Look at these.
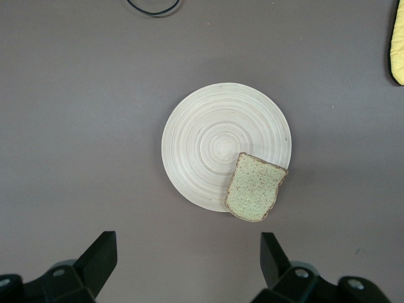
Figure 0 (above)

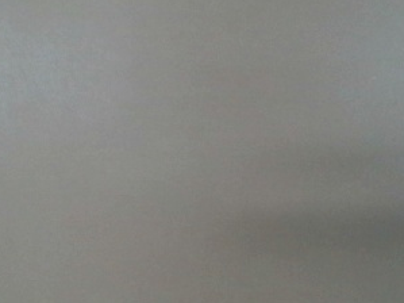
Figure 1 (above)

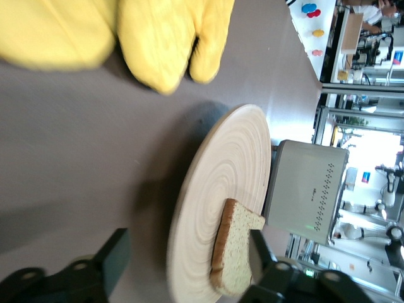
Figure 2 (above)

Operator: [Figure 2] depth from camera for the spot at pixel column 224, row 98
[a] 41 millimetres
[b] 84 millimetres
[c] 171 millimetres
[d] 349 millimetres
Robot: [d] 349 millimetres
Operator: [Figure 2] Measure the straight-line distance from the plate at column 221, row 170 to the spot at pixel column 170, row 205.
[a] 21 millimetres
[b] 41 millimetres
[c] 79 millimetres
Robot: [c] 79 millimetres
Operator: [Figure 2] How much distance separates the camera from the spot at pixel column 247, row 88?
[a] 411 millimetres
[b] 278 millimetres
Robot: [a] 411 millimetres
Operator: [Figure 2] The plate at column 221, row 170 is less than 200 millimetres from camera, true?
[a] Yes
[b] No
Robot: [b] No
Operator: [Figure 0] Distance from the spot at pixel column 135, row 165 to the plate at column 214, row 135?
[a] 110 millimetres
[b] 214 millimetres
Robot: [b] 214 millimetres
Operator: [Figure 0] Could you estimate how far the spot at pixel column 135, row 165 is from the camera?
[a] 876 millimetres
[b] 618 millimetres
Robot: [b] 618 millimetres
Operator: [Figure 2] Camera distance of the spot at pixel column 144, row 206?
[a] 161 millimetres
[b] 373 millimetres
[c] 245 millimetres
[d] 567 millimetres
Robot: [c] 245 millimetres
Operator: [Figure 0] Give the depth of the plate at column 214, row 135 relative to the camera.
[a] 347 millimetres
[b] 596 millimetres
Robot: [b] 596 millimetres
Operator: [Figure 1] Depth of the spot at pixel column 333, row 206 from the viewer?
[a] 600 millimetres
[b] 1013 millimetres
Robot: [a] 600 millimetres
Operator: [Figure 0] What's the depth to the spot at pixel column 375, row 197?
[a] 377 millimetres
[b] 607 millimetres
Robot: [b] 607 millimetres
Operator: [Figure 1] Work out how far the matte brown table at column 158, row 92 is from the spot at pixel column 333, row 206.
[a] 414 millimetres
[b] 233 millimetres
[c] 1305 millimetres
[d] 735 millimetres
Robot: [b] 233 millimetres
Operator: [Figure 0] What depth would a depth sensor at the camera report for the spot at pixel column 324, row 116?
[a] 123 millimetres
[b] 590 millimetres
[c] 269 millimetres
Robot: [b] 590 millimetres
